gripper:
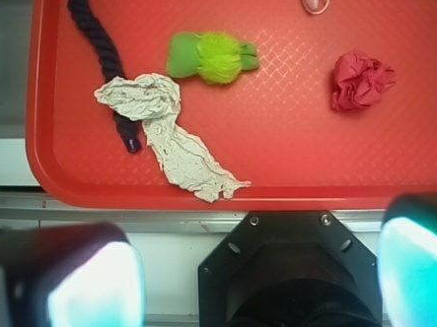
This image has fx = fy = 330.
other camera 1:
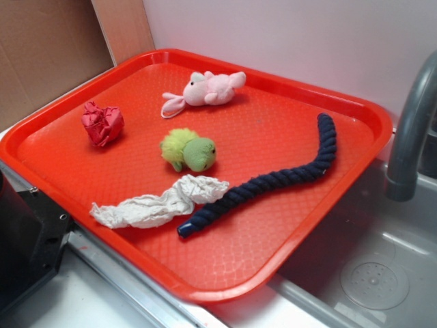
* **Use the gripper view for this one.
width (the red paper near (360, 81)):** 1.9 inches.
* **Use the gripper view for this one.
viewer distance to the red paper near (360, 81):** 10.1 inches.
